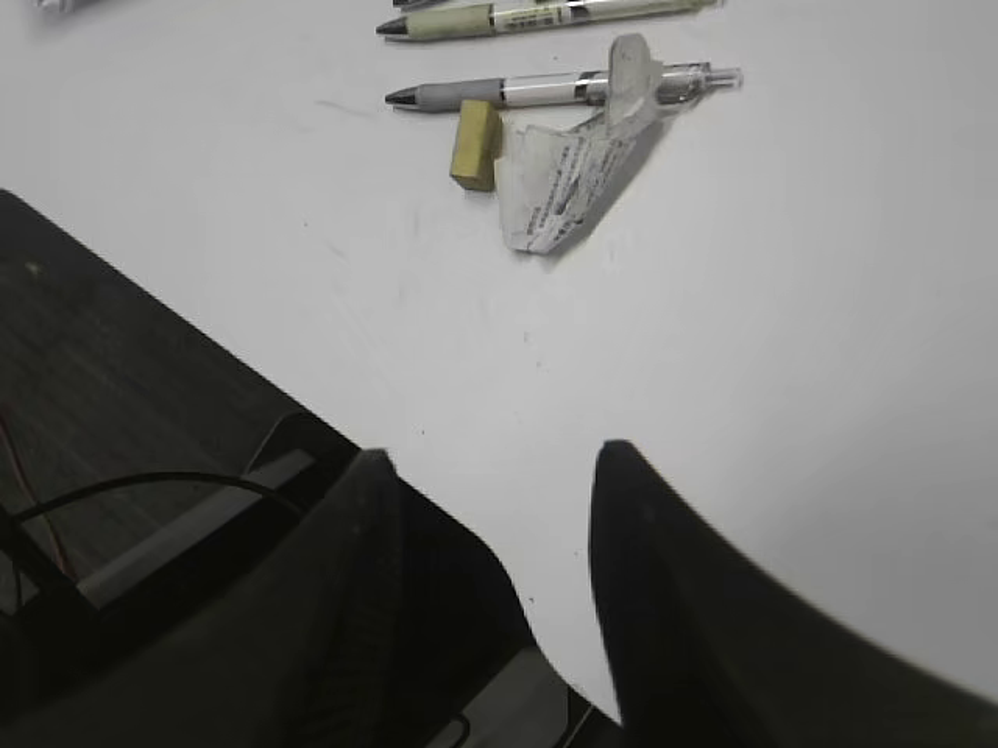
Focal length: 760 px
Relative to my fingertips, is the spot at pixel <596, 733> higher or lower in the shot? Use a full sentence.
The spot at pixel <596, 733> is lower in the shot.
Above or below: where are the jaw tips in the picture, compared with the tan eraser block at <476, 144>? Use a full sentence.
The jaw tips appear below the tan eraser block at <476, 144> in the picture.
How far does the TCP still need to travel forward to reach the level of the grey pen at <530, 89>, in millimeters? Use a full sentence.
The approach-axis offset between the TCP and the grey pen at <530, 89> is 227 millimeters.
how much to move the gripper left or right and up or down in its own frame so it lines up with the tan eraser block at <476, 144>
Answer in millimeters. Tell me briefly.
Move 4 millimeters left and 21 millimeters up.
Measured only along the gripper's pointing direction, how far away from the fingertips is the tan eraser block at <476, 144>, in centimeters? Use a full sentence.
The remaining forward travel before the fingers are even with the tan eraser block at <476, 144> is 20 centimeters.
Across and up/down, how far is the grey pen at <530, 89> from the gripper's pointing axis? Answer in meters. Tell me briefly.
Go 0.02 meters right and 0.04 meters up.
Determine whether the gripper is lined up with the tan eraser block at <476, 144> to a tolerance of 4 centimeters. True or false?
true
